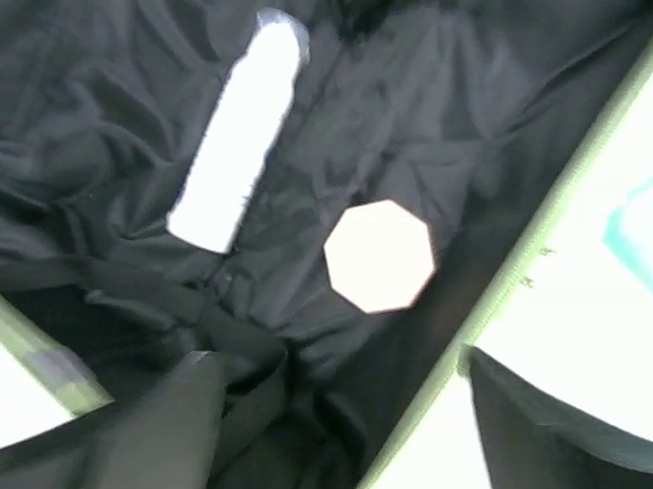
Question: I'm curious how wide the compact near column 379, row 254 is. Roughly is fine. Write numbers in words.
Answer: Sixty-five millimetres

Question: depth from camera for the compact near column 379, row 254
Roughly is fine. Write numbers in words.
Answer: Three hundred twelve millimetres

